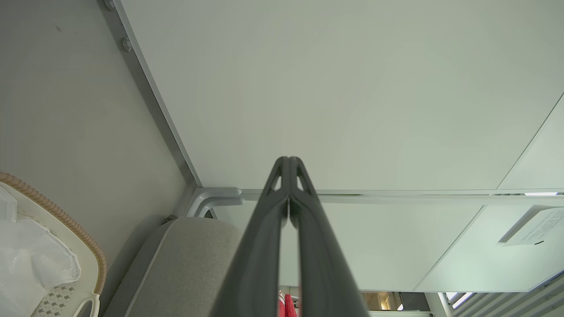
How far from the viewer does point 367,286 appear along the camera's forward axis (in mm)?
1280

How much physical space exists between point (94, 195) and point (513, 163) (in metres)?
1.194

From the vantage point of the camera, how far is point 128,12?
0.494 metres

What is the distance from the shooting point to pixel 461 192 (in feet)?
2.455

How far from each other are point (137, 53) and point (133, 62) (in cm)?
8.4

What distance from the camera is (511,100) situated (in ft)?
1.722

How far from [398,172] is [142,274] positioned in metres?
0.810

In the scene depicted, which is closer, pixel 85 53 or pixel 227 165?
pixel 85 53

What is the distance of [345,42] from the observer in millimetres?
491

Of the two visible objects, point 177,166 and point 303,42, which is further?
point 177,166

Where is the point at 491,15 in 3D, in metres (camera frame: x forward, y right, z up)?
(0.423, 0.438, 0.282)

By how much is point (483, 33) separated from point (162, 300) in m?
0.929

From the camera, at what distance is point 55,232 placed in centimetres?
31.4

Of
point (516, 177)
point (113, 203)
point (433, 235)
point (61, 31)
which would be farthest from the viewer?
point (433, 235)

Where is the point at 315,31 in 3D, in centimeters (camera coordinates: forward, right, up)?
(48.6, 7.7, 27.0)

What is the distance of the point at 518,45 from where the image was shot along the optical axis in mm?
449

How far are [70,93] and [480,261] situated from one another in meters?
1.678

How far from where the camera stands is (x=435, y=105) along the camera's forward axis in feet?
1.836

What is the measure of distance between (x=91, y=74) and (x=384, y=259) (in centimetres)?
134.8

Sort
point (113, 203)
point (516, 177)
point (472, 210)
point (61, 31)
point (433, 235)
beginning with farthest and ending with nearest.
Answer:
point (433, 235)
point (472, 210)
point (516, 177)
point (113, 203)
point (61, 31)

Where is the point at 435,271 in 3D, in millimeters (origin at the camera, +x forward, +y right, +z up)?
(1114, 820, -650)

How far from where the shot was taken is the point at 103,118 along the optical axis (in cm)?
52.4

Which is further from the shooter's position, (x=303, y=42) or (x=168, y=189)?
(x=168, y=189)
